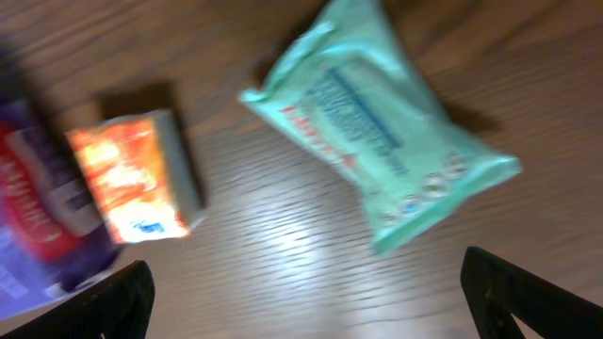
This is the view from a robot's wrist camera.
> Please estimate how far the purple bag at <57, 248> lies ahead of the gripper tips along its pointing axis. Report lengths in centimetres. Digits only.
7.3
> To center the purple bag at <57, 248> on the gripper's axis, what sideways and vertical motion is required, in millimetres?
left: 145, then down: 48
